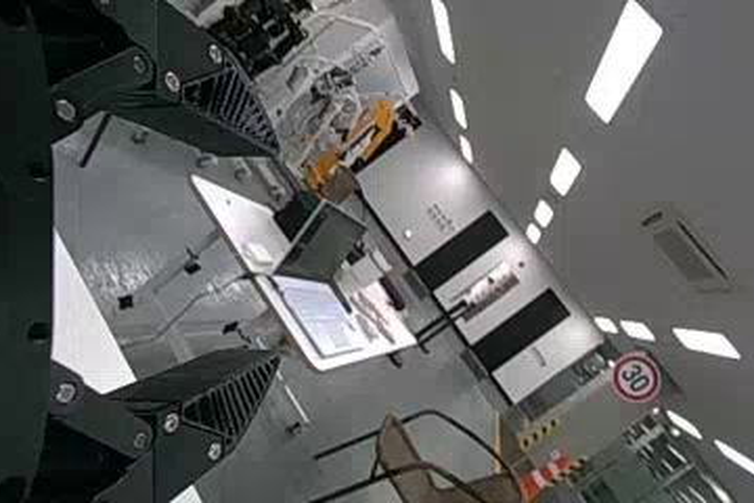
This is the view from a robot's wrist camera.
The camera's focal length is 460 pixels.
[INFO] the round sign at pixel x=637, y=374 breadth: 1.5 ft
